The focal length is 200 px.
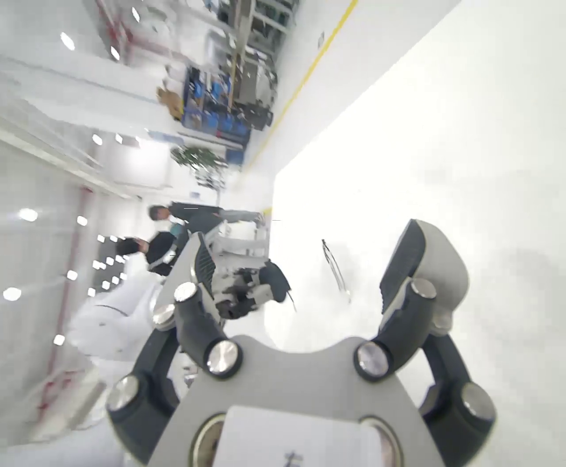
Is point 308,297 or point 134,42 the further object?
point 134,42

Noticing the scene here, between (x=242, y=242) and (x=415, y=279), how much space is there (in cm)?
263.6

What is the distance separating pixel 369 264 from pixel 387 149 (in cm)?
18.1

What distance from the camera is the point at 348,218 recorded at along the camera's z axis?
36.5cm

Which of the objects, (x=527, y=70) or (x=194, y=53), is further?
(x=194, y=53)

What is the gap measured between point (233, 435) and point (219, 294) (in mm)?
249

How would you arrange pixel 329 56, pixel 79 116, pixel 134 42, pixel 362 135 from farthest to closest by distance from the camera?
pixel 134 42
pixel 79 116
pixel 329 56
pixel 362 135

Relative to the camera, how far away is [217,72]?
4.058 meters

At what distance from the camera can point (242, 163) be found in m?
5.655

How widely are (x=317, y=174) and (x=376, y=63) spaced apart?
1343mm

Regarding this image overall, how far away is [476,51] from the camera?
20.9 cm

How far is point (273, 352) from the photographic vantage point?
6.1cm

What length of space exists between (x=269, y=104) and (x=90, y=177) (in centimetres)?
496.8

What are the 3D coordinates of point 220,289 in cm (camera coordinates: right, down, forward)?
(-11.4, 10.0, 28.0)

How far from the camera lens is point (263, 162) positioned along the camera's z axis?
12.333 feet

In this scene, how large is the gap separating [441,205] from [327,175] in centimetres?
26.4

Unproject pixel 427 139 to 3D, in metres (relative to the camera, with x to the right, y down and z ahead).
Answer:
(0.160, -0.099, 0.247)

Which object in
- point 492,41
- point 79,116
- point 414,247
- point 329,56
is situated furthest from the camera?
point 79,116

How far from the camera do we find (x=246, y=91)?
3953 mm

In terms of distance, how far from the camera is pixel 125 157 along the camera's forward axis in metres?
5.519

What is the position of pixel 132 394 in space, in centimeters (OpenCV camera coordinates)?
(-4.9, 5.1, 5.7)

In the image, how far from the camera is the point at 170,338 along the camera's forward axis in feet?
0.245

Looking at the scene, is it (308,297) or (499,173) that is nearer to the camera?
(499,173)
